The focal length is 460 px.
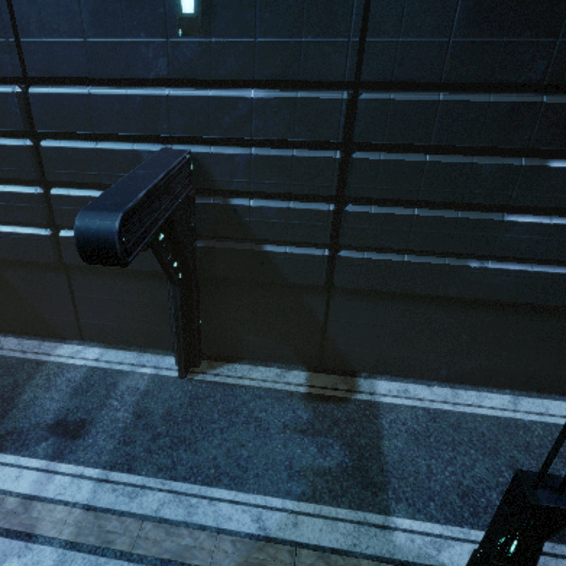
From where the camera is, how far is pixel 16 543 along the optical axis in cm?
658

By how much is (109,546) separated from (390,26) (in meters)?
9.18

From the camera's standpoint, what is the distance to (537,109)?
7.97 meters

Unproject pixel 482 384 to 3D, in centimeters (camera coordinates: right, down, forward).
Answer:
(434, 230, 1078)

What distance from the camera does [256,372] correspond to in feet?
35.1

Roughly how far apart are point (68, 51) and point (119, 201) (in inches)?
162

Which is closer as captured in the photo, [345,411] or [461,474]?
[461,474]

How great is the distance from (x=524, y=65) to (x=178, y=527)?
9027 millimetres

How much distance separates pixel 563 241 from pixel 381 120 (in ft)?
12.8

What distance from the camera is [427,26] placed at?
7721 millimetres

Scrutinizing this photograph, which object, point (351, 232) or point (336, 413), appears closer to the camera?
point (351, 232)

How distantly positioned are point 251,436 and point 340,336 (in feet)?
10.0

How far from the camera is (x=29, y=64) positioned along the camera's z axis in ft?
27.2

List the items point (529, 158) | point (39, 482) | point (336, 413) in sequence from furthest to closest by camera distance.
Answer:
point (336, 413), point (529, 158), point (39, 482)

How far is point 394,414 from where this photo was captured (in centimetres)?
984

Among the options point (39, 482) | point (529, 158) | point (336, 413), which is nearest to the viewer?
point (39, 482)

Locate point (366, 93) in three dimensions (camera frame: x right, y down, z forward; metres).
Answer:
(1.30, -3.05, 8.06)

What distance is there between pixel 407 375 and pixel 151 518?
6.40 m

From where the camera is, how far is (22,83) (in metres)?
8.64

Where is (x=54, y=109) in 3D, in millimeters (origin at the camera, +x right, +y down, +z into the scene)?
(-4289, -3209, 8407)

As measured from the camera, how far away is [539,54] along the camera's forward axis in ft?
25.6

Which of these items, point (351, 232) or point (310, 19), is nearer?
point (310, 19)

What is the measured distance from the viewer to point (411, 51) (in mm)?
7881
